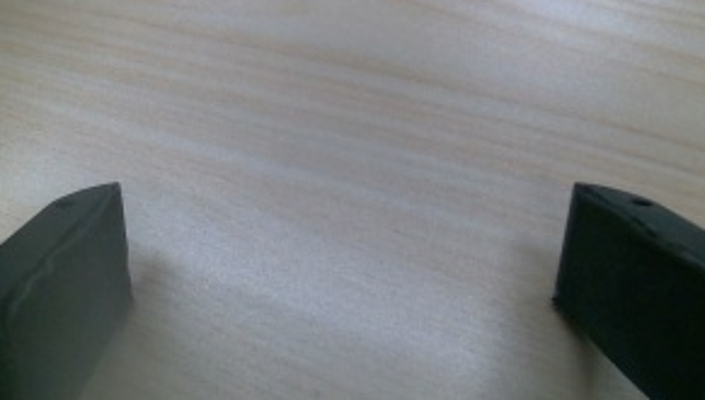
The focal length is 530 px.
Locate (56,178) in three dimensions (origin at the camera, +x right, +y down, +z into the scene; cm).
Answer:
(-6.4, -0.5, 10.8)

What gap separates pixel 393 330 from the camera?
0.327 feet

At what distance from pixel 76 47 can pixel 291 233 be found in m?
0.075

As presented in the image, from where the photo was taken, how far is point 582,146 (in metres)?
0.124

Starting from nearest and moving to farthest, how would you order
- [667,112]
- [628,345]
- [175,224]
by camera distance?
[628,345], [175,224], [667,112]

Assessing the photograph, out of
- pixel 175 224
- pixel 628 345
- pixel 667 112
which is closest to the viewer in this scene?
pixel 628 345

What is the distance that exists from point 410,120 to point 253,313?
0.184 ft

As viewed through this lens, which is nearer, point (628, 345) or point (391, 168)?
point (628, 345)

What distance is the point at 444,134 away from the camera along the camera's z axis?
12.1 centimetres

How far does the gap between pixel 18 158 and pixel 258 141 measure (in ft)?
0.176

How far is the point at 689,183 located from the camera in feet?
0.399

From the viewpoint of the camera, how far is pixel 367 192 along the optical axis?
11.3cm

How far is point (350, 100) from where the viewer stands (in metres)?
0.124

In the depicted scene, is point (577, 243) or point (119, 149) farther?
point (119, 149)

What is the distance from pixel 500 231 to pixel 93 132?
3.60 inches

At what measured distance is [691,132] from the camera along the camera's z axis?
0.420 ft

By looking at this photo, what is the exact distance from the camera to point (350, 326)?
0.099 metres

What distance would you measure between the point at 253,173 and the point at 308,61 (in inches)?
1.34

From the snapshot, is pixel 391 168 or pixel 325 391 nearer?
pixel 325 391

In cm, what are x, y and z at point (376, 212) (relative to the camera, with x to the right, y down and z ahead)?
(0.5, 0.2, 11.1)

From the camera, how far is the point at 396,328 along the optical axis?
100 mm

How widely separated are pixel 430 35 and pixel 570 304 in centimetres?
7.3

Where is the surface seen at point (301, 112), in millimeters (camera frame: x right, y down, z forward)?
(-12, -20, 121)
